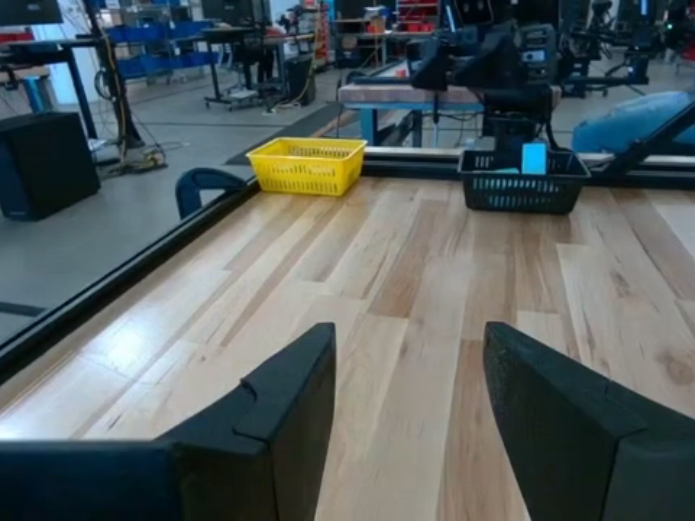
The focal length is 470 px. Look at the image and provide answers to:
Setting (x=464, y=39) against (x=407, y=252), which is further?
(x=464, y=39)

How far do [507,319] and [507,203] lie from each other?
0.238 m

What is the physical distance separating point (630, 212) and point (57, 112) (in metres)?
3.539

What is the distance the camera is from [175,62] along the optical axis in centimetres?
468.2

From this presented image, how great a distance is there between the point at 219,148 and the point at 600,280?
3962 mm

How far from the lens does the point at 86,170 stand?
3335 millimetres

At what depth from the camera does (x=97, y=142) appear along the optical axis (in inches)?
159.74

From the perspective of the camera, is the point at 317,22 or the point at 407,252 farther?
the point at 317,22

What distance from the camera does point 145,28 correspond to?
13.698 feet

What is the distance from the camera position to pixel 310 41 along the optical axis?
193.51 inches

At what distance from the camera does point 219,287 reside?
451mm

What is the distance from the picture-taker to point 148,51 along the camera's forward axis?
180.39 inches

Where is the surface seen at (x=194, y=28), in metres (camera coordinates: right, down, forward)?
(-1.413, -2.160, 4.438)

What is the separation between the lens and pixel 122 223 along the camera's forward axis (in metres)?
2.941

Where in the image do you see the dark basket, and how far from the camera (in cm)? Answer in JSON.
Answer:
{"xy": [523, 191], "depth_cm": 55.9}

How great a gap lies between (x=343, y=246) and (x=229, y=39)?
4.652 metres

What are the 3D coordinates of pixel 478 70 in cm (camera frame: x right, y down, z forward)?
(15.2, -22.1, 53.6)

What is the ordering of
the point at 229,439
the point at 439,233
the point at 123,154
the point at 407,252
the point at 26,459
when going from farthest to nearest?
the point at 123,154
the point at 439,233
the point at 407,252
the point at 229,439
the point at 26,459
